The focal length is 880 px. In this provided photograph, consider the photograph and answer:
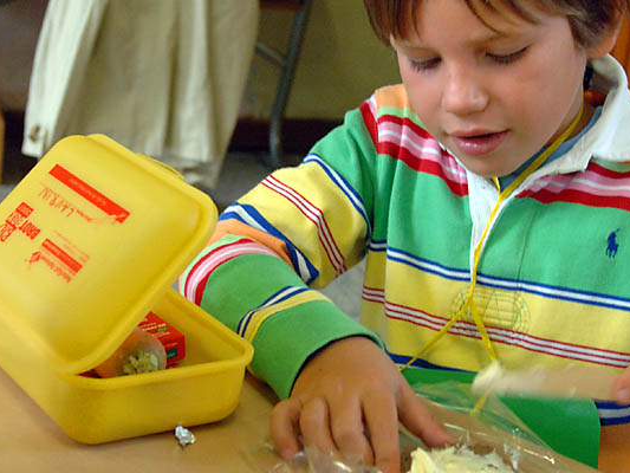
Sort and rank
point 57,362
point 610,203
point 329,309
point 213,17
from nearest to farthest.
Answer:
1. point 57,362
2. point 329,309
3. point 610,203
4. point 213,17

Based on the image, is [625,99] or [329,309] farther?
[625,99]

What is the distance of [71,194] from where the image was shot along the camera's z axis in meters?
0.52

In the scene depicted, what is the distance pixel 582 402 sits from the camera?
2.44 feet

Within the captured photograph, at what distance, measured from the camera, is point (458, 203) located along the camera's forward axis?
819 mm

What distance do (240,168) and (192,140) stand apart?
574 millimetres

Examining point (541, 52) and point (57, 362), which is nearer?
point (57, 362)

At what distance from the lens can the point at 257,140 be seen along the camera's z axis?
112 inches

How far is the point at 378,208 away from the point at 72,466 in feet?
1.49

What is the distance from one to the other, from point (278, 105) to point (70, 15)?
77 centimetres

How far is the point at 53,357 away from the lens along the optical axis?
468 millimetres

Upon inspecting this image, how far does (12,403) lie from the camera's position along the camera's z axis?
525 mm

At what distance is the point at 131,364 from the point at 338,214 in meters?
0.34

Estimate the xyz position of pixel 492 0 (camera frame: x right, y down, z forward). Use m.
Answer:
(0.13, -0.17, 0.62)

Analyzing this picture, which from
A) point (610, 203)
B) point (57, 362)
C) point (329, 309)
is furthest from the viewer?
point (610, 203)

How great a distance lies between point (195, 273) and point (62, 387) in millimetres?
209

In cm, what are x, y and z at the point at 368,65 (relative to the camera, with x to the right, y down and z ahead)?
(17, -54, 279)

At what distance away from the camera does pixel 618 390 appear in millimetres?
592

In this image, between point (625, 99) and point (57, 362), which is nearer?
point (57, 362)

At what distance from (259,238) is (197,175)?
4.62ft

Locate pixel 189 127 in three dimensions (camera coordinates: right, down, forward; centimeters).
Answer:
(-29, -26, 206)

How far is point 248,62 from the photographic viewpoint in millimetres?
2165

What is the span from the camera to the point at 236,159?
2733 mm
